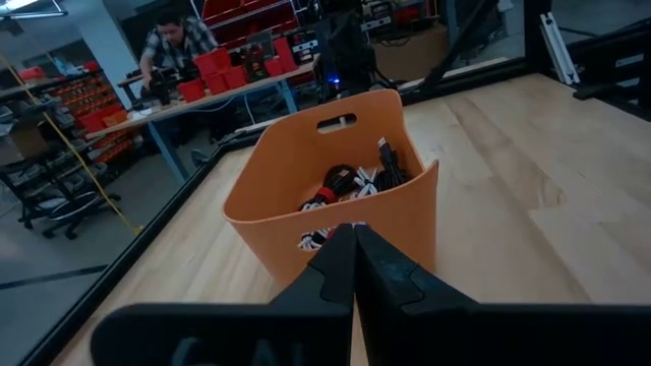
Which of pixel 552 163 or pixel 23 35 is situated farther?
pixel 23 35

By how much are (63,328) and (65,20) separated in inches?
222.79

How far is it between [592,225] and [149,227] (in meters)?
0.62

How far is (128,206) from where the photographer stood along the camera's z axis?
3.23 m

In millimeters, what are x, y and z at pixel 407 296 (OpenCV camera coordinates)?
(15, 21, 63)

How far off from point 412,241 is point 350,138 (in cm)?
25.4

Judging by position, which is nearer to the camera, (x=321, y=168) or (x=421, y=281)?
(x=421, y=281)

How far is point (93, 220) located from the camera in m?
3.23

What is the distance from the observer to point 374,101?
45.6 centimetres

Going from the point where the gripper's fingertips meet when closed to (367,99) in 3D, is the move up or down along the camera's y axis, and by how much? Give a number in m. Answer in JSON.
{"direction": "up", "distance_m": 0.140}

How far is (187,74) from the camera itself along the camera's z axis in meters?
2.58

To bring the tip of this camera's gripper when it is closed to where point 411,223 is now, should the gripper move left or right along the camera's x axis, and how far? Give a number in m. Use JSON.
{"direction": "right", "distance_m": 0.054}

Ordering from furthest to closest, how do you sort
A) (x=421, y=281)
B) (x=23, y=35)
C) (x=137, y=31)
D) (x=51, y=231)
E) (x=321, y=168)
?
1. (x=137, y=31)
2. (x=23, y=35)
3. (x=51, y=231)
4. (x=321, y=168)
5. (x=421, y=281)

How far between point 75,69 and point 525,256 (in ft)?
18.63

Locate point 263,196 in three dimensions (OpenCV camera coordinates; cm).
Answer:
(-7.5, 1.2, 39.0)

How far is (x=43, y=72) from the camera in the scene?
3.85m

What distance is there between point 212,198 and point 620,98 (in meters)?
0.69

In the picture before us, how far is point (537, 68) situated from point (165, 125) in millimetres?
2969

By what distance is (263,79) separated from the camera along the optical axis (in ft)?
7.42

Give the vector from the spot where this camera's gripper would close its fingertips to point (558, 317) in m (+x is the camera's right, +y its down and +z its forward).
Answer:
(0.015, -0.005, -0.074)

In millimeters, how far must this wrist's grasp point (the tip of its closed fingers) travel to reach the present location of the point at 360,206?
134

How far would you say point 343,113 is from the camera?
47.6 centimetres

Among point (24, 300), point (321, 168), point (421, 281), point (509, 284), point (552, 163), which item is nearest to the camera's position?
point (421, 281)

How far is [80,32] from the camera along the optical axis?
14.807ft

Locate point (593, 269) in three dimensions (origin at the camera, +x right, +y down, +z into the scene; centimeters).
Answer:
(22.0, 6.9, 26.9)

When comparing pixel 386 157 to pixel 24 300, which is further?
pixel 24 300

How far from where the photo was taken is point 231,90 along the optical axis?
7.542ft
